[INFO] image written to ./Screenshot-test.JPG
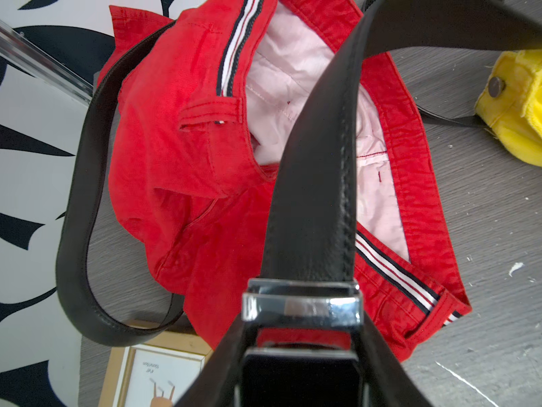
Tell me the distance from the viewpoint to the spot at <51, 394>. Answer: ~337 mm
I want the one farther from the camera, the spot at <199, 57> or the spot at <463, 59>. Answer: the spot at <463, 59>
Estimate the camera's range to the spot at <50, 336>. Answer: ~367 mm
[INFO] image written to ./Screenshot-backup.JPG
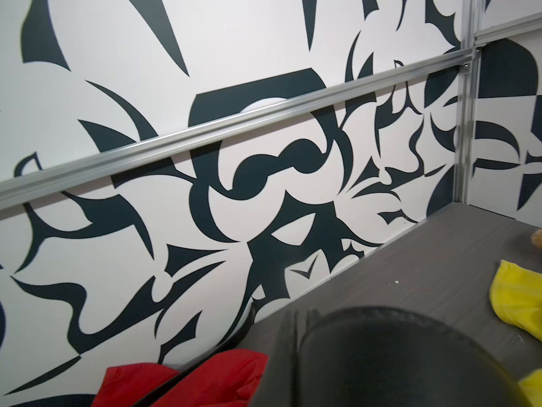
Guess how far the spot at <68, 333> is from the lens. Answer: ~438 mm
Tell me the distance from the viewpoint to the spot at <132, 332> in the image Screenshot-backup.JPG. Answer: ~473 mm
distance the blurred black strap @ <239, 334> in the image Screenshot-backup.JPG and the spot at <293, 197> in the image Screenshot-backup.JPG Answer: ~298 mm
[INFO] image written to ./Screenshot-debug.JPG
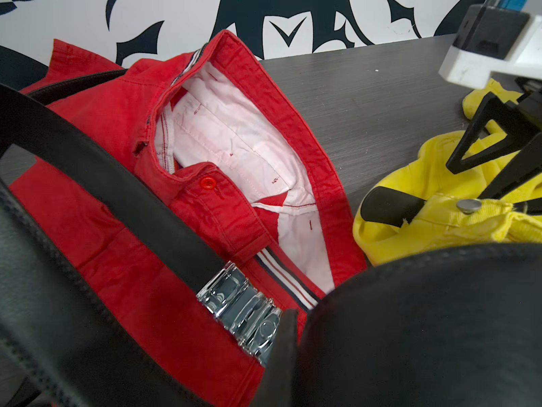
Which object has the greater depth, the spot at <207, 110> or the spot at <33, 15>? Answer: the spot at <33, 15>
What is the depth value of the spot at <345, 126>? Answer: ~384 mm
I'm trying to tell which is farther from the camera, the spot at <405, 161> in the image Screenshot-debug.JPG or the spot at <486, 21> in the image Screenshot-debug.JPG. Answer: the spot at <405, 161> in the image Screenshot-debug.JPG
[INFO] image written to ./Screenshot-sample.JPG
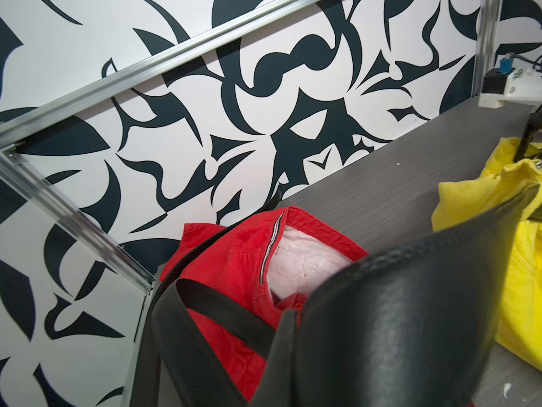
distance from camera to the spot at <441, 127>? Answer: ~633 mm
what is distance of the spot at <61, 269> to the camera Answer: ~526 mm
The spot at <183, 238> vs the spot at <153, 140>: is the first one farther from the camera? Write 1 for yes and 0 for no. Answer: 1
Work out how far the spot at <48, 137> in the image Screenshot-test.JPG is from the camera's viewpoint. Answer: ~464 mm
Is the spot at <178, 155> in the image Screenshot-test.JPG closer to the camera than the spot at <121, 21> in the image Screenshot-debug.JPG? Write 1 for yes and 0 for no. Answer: 1
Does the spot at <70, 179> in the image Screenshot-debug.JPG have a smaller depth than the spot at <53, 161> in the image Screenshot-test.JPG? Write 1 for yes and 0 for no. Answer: 1
